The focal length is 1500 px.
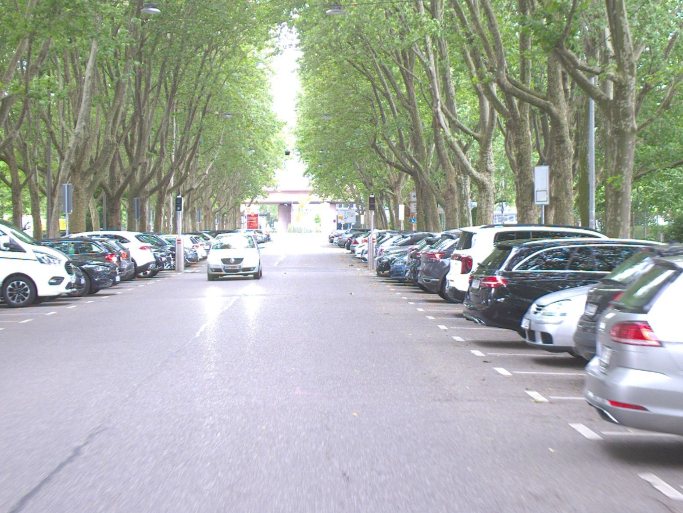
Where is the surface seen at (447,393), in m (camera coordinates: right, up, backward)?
(1.01, -1.29, -14.28)

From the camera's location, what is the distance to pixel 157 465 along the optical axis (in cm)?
974

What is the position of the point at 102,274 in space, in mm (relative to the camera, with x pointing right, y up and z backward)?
(-5843, -430, -36806)

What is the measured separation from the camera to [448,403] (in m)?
13.4

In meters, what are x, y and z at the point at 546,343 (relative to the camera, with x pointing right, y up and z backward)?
(2.42, -1.02, -17.74)

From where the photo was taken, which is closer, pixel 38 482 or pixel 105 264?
pixel 38 482

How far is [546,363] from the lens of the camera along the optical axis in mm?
17885

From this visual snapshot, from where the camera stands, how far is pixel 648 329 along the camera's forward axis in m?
9.74

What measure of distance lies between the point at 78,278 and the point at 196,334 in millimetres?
10998

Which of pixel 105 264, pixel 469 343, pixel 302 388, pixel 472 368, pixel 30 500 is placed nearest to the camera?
pixel 30 500

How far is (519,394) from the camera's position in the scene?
14.3 meters

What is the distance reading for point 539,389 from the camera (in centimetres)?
1487

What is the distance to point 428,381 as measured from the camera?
15318mm

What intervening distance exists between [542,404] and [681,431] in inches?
157

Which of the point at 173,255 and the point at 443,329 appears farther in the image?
the point at 173,255

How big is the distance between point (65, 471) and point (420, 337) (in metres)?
12.5

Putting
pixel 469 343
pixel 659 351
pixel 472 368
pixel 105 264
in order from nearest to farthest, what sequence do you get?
pixel 659 351 < pixel 472 368 < pixel 469 343 < pixel 105 264

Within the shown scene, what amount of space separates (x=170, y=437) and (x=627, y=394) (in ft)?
11.1

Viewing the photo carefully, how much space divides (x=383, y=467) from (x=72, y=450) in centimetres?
222

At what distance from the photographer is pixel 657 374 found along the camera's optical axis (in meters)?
9.55

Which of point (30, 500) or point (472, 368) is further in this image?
point (472, 368)

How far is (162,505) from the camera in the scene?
8.34 metres

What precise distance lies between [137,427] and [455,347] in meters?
8.98
